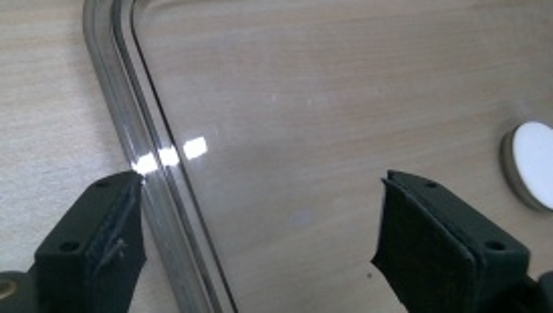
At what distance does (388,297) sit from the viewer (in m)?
0.130

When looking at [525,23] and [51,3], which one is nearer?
[51,3]

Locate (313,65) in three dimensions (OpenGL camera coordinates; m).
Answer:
(0.011, 0.029, -0.144)

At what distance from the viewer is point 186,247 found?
10.6 centimetres

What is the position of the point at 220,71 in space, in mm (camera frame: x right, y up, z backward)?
(-16, 24, -126)

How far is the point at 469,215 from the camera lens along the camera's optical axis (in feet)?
0.254

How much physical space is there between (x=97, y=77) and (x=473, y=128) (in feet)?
0.441

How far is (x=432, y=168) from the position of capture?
6.12 inches

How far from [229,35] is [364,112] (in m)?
0.051

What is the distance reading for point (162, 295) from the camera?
99 mm

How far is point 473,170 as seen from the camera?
0.541 feet

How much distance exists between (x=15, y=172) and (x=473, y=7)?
188mm

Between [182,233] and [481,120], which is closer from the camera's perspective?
[182,233]

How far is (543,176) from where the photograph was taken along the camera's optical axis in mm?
175

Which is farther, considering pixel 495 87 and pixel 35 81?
pixel 495 87

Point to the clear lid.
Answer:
(398, 85)

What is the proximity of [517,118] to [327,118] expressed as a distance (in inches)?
3.64

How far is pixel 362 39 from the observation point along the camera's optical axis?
0.522ft
